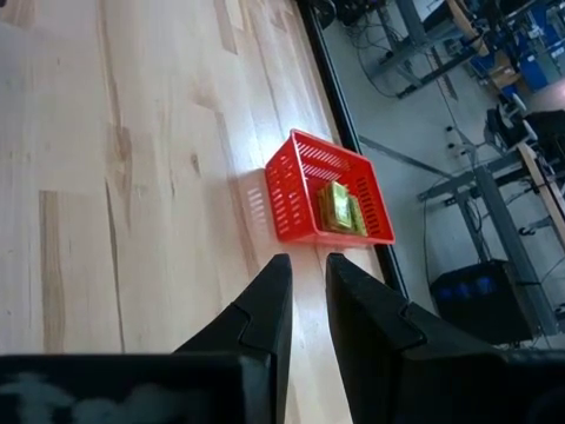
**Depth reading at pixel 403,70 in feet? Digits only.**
11.6

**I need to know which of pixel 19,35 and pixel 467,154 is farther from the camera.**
pixel 467,154

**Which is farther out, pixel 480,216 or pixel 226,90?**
pixel 480,216

